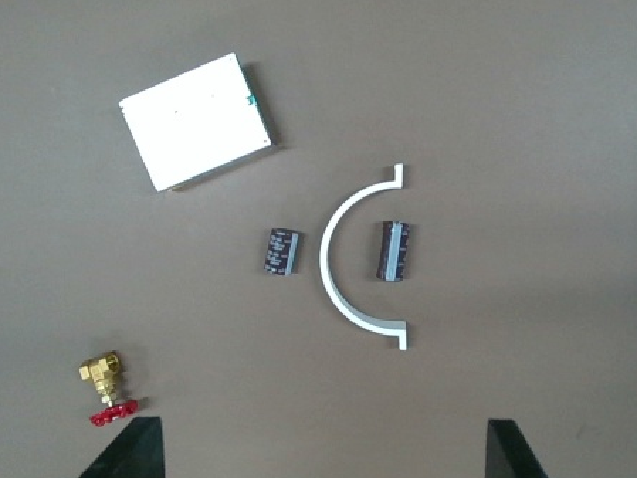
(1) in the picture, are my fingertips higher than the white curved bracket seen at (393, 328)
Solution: no
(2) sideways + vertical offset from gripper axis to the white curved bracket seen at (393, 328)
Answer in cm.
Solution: 4.7 cm to the right and 7.0 cm down
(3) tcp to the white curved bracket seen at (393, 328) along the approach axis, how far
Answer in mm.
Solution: ~431 mm
